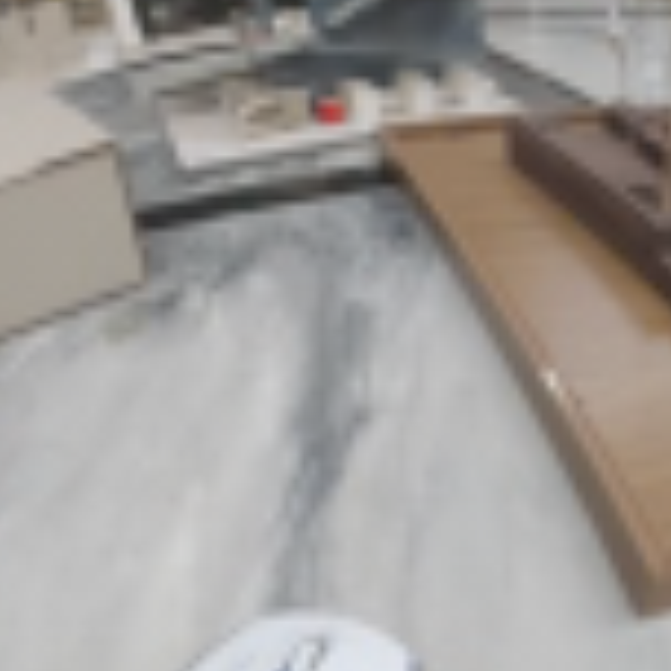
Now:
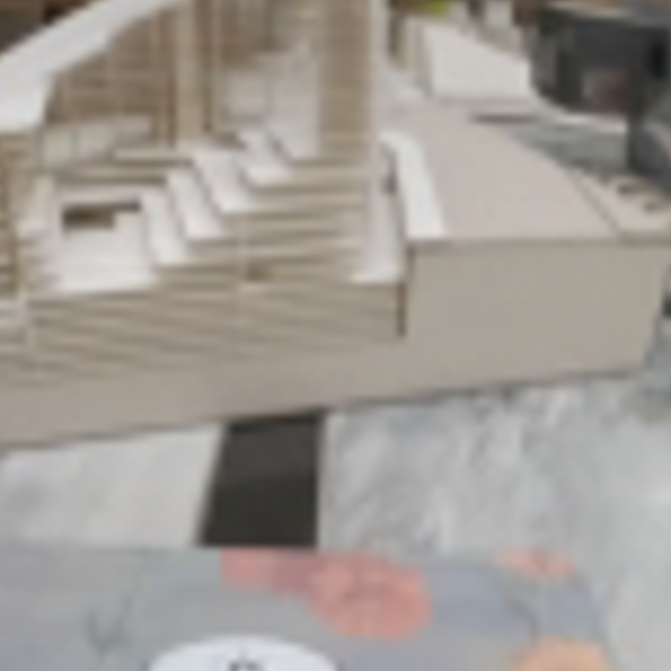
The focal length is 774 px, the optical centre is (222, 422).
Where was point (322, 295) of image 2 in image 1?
out of view
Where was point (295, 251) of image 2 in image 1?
out of view
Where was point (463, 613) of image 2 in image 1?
out of view
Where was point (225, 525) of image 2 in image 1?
out of view
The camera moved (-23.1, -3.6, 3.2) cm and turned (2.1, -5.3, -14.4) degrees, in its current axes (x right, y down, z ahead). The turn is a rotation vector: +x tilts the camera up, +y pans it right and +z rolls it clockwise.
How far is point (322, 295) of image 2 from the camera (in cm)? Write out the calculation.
In image 1: out of view, so can't triangulate
Depth by eye ~ 34.9 cm
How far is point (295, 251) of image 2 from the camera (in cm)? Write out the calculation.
In image 1: out of view, so can't triangulate
Depth by eye ~ 33.7 cm
